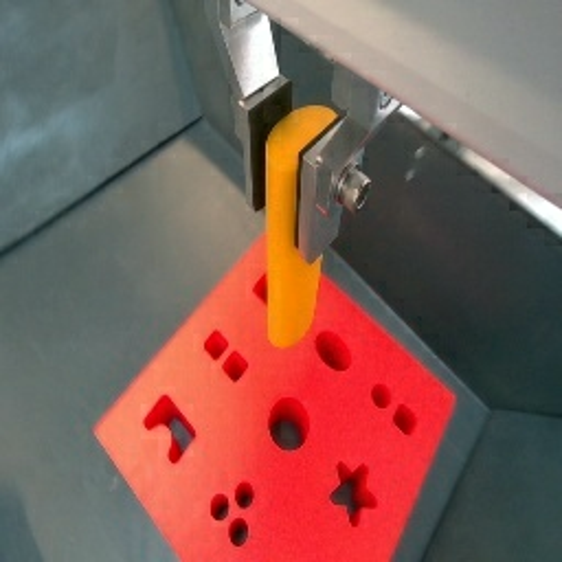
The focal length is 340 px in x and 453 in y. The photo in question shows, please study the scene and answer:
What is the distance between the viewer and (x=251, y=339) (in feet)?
1.08

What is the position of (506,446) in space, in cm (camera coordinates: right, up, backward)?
(22.3, -12.0, -32.7)

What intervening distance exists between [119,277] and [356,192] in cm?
36.2

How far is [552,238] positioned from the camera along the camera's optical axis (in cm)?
27.6

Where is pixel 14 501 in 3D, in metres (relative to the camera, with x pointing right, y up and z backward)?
(-0.234, -0.149, -0.305)

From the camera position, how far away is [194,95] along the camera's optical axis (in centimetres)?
53.0

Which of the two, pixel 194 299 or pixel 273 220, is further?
pixel 194 299

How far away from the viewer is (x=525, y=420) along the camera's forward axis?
0.33 m

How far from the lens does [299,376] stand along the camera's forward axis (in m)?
0.32

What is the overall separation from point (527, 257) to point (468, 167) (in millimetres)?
77

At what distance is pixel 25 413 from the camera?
337 millimetres

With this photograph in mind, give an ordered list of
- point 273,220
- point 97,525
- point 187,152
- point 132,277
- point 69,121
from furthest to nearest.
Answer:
point 187,152
point 69,121
point 132,277
point 97,525
point 273,220

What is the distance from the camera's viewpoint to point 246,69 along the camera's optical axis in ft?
0.43

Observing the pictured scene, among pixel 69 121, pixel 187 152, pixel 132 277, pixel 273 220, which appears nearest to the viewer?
pixel 273 220

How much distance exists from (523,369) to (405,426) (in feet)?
0.41

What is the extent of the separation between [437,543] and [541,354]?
160 mm

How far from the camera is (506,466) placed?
1.032 feet

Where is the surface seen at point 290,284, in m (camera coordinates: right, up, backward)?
(0.009, -0.001, -0.180)

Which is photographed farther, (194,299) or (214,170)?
(214,170)

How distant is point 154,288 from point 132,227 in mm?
82

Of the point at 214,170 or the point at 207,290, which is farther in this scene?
the point at 214,170

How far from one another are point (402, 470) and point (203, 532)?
0.17 metres

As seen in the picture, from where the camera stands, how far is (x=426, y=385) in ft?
1.05
